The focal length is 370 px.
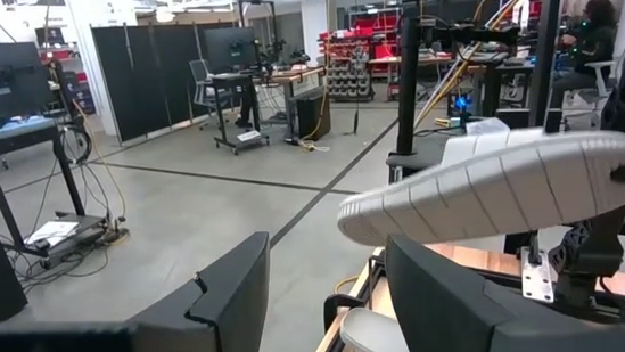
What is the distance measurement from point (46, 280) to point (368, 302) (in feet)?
8.743

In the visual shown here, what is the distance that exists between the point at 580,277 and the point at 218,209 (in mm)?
2948

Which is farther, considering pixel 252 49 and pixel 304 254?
pixel 252 49

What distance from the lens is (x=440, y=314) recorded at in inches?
2.94

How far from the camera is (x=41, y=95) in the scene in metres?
2.579

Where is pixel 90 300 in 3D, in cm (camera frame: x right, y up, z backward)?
(-141.5, -79.0, -224.9)

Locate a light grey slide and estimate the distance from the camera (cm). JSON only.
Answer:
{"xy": [496, 186], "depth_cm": 30.0}

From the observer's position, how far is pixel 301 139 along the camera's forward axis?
4881 millimetres

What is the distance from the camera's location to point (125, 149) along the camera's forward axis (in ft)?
17.763

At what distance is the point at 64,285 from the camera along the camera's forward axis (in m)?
2.410

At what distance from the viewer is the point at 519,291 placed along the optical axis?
749 mm

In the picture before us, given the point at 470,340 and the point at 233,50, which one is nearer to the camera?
the point at 470,340

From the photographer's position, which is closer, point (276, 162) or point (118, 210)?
point (118, 210)

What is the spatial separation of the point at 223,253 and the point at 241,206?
73.1cm

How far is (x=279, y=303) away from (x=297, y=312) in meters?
0.137

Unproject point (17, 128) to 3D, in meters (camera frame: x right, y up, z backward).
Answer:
(-2.039, 0.332, -2.433)

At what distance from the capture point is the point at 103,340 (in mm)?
33

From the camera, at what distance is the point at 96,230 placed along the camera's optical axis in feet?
9.594
